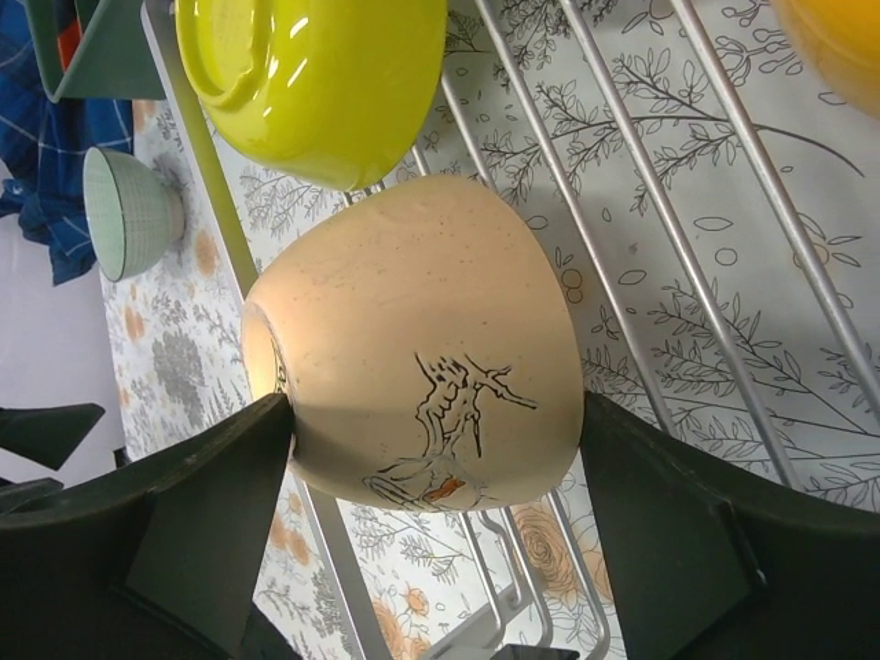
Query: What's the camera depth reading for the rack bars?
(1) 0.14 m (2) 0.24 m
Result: (1) 0.14 m
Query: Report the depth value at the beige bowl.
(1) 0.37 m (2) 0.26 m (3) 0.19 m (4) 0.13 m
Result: (4) 0.13 m
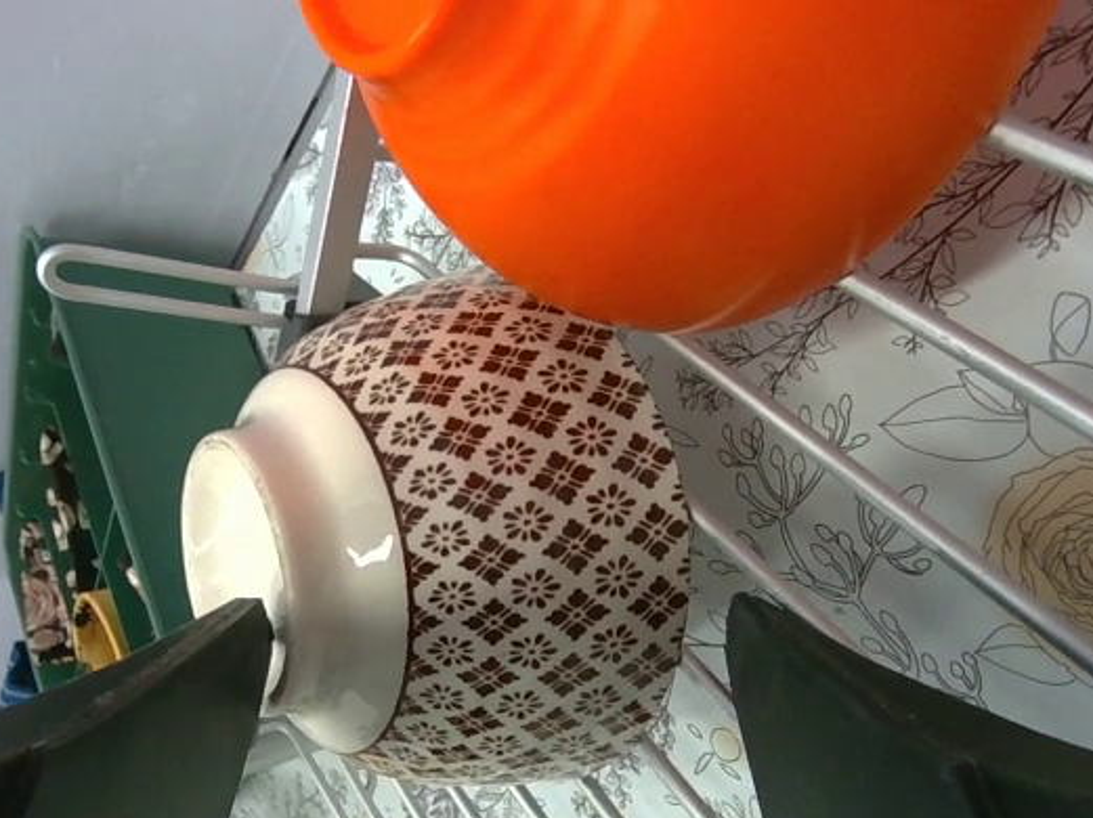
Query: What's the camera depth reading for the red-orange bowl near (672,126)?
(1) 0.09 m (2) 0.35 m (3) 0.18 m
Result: (1) 0.09 m
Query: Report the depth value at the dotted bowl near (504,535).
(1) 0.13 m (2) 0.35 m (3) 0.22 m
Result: (1) 0.13 m
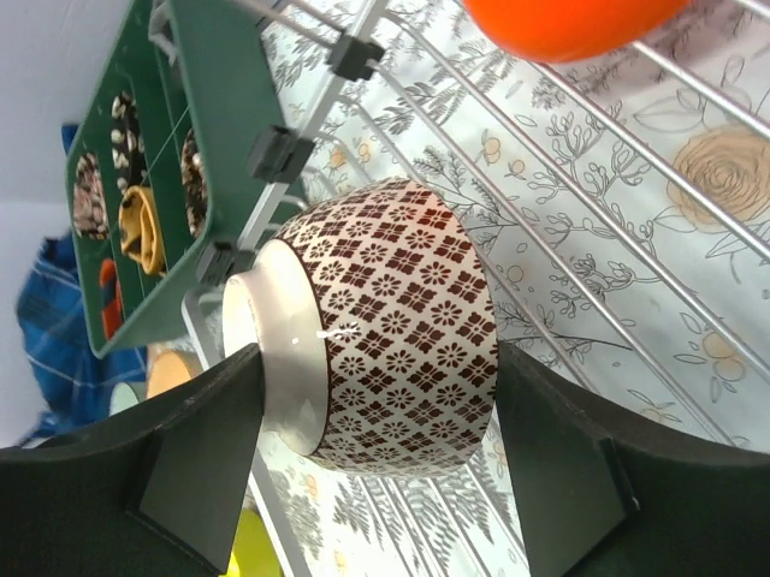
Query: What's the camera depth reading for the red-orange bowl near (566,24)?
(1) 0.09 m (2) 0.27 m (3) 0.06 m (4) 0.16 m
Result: (4) 0.16 m
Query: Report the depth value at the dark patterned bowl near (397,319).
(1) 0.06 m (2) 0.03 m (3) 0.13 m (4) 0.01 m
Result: (3) 0.13 m
